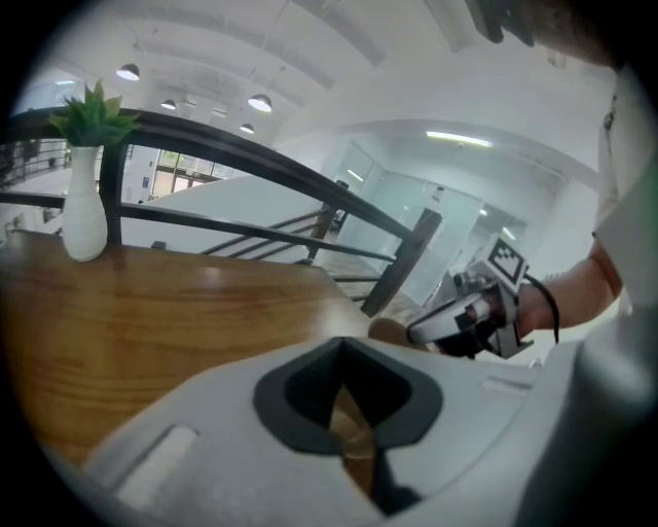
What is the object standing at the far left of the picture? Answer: It is a white vase with a green leafy plant in it.
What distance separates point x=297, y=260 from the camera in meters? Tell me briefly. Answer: Point x=297, y=260 sits 2.40 m from the camera.
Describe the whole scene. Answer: A fisheye view shows a bright indoor space with white walls, hanging lamps and glass partitions behind a dark railing. In front is a shiny wooden tabletop with a potted-looking green plant on the left. A gripper with black jaws fills the bottom, and a person's arm reaches in from the right with another device that carries a black-and-white marker.
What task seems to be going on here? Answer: Someone seems to be using hand-held grippers to handle something brown at a wooden surface.
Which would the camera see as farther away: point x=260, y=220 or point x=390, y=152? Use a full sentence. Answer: Out of point x=260, y=220 and point x=390, y=152, the one further from the camera is point x=390, y=152.
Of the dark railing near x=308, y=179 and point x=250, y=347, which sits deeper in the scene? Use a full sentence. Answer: Of the two, the dark railing near x=308, y=179 and point x=250, y=347, the farther is the dark railing near x=308, y=179.
